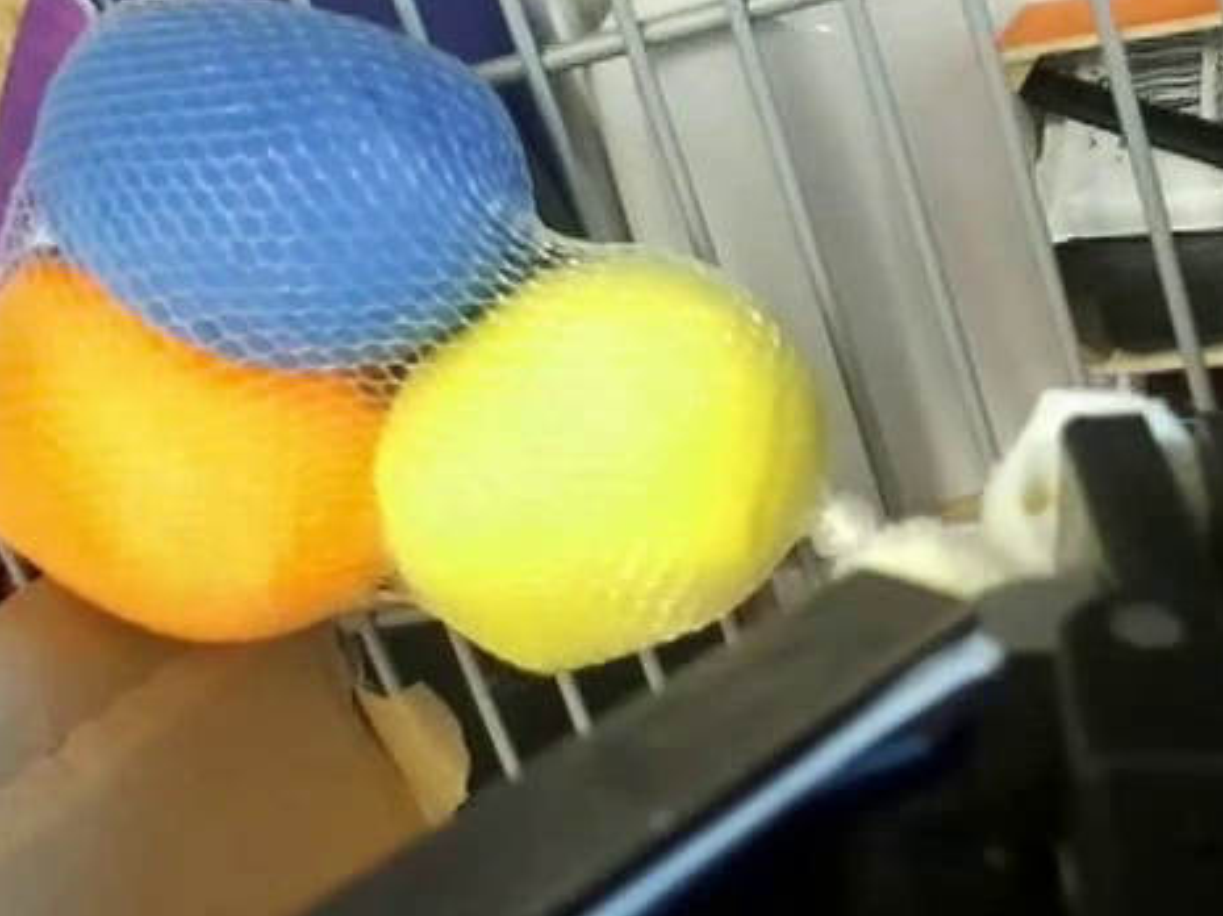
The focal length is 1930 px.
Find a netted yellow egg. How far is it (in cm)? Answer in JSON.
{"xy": [606, 430], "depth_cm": 30.5}
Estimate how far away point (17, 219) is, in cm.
32.9
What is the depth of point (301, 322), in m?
0.304
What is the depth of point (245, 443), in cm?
32.3
